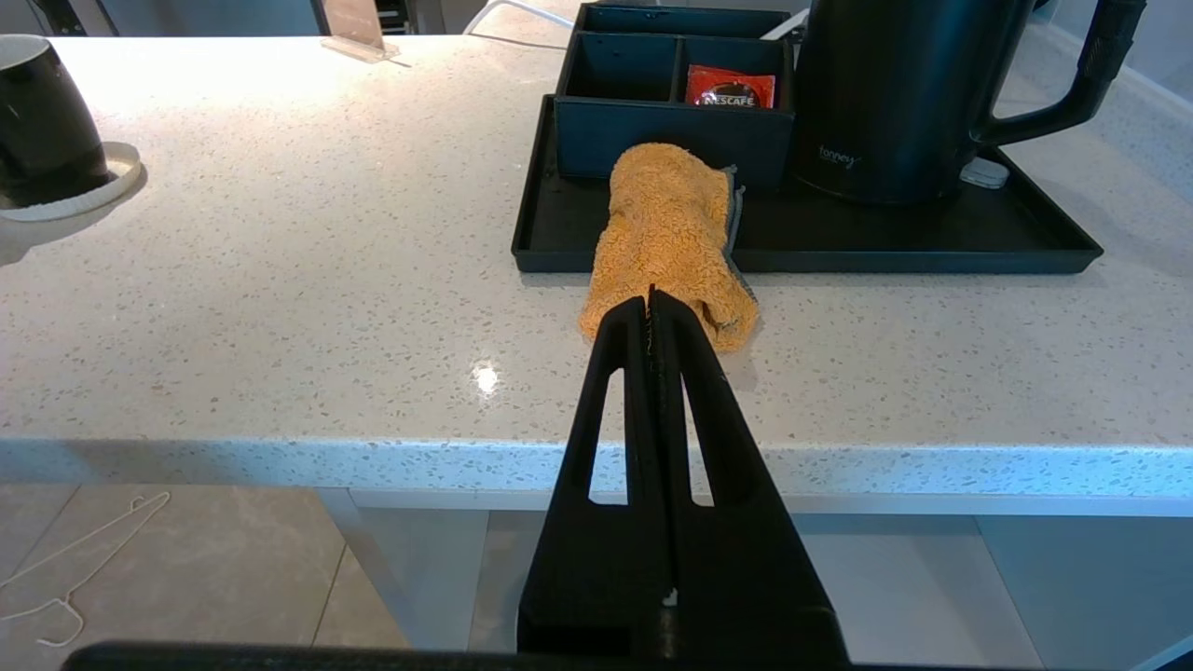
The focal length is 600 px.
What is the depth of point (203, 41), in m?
0.65
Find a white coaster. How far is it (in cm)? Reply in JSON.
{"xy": [122, 155], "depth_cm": 45.5}
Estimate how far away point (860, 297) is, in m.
0.34
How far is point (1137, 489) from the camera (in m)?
0.28
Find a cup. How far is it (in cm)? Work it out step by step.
Pixel: (51, 150)
Endpoints: (54, 51), (54, 200)
Size in the image = 200 − 51 = 149 px
Real size ≈ 9.9 cm
Distance = focal length × real size ÷ size in the image = 600 × 9.9 ÷ 149 = 39.9 cm
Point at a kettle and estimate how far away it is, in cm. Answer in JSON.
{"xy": [905, 59], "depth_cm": 34.5}
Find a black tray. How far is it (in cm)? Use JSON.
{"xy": [983, 231], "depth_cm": 38.1}
